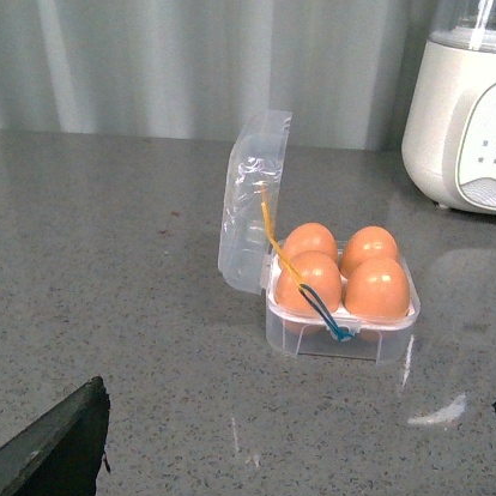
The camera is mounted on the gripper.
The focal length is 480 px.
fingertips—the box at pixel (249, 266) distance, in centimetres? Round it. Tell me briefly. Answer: Around 20 cm, I'd say.
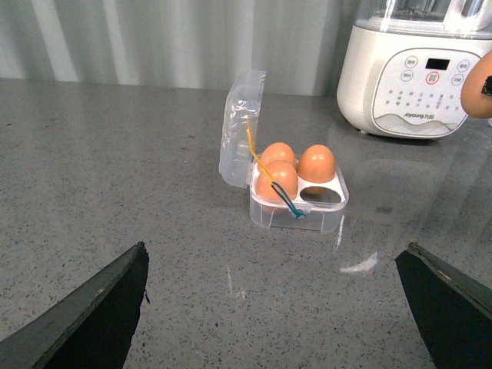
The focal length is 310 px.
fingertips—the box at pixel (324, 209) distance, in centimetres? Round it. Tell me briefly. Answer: Around 20 cm, I'd say.
